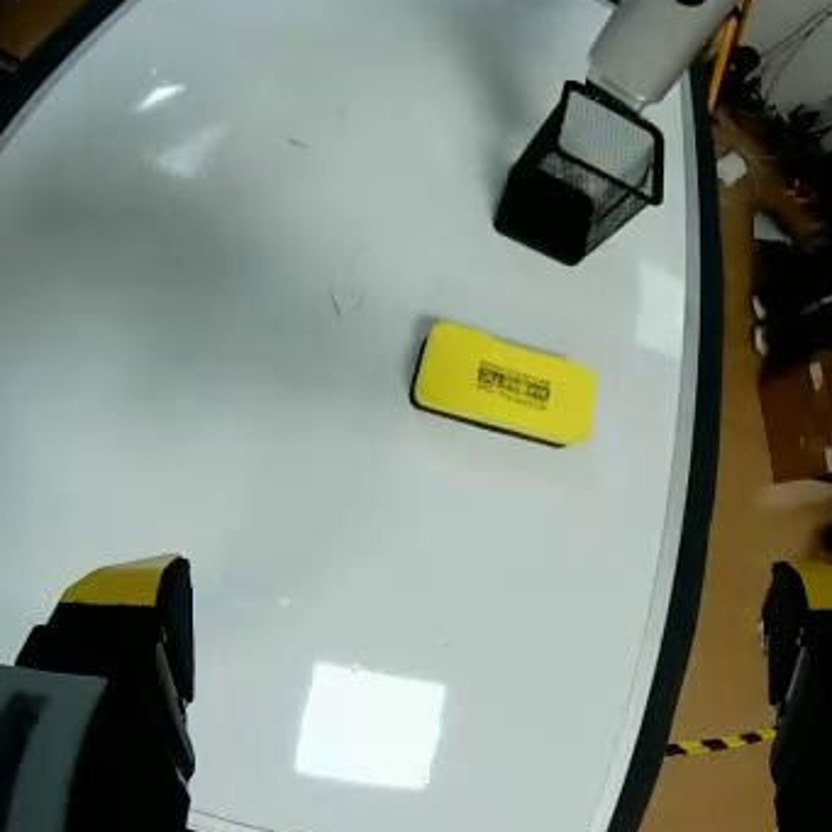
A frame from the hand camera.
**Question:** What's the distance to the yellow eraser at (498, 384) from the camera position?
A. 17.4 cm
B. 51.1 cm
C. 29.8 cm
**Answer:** C. 29.8 cm

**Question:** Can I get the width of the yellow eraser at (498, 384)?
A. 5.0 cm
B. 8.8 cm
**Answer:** A. 5.0 cm

